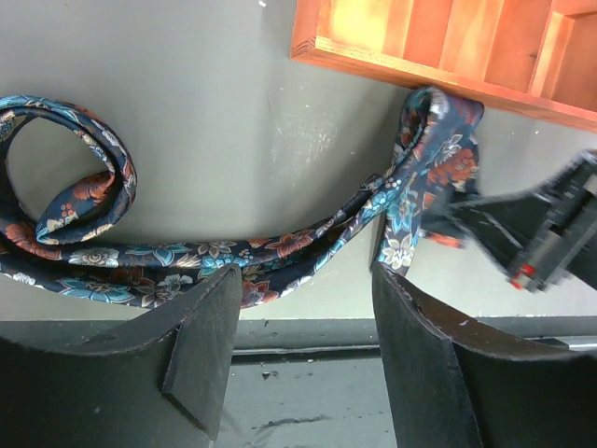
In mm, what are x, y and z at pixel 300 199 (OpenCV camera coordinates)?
(-2, -19, 280)

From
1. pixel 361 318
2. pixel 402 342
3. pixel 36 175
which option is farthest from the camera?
pixel 361 318

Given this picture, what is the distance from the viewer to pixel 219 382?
0.115 metres

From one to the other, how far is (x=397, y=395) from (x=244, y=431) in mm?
254

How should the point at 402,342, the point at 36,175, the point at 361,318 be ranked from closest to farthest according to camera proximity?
the point at 402,342
the point at 36,175
the point at 361,318

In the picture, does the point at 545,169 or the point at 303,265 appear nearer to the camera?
the point at 303,265

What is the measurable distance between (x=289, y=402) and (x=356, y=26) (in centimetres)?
31.1

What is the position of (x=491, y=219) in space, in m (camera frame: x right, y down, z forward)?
(0.152, -0.004, 0.293)

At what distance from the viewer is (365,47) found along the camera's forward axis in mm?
263

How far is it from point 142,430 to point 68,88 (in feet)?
0.709

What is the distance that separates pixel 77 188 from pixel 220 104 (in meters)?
0.102

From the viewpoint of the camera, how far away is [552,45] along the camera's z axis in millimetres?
321

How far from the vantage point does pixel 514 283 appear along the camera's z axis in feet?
0.861

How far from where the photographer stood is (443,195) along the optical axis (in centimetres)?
31.1

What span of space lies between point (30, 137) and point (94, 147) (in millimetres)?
54

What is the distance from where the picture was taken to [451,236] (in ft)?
1.060

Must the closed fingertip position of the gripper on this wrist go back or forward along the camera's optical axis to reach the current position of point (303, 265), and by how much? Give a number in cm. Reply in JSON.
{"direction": "forward", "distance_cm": 11.7}

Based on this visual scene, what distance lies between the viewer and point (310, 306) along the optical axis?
309mm

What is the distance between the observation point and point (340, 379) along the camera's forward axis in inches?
13.34

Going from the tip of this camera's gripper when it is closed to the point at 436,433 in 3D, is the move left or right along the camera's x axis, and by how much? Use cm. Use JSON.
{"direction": "right", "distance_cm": 2.7}

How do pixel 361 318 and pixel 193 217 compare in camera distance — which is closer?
pixel 193 217

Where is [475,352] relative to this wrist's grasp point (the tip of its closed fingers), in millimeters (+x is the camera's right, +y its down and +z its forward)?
(27, 2, -90)

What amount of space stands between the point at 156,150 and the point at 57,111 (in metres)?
0.062

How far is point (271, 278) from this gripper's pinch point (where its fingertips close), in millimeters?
114

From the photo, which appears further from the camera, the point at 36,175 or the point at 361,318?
the point at 361,318

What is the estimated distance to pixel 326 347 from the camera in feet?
1.100

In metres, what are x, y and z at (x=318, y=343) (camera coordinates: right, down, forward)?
(0.014, 0.109, 0.332)
